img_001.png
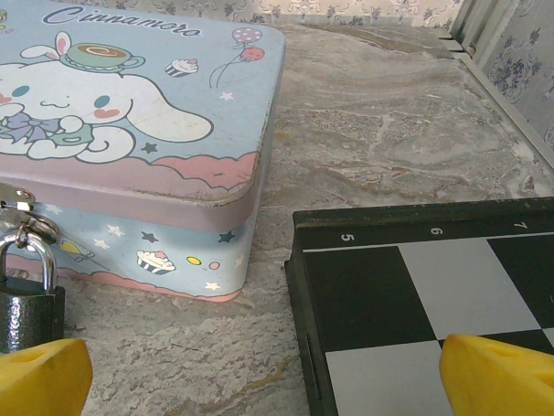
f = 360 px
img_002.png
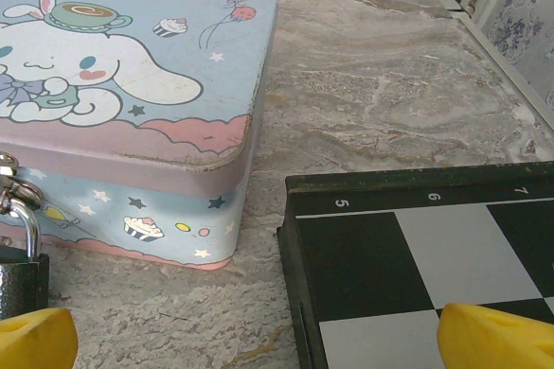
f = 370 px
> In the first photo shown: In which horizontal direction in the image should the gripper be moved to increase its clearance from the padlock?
right
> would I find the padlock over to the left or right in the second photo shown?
left
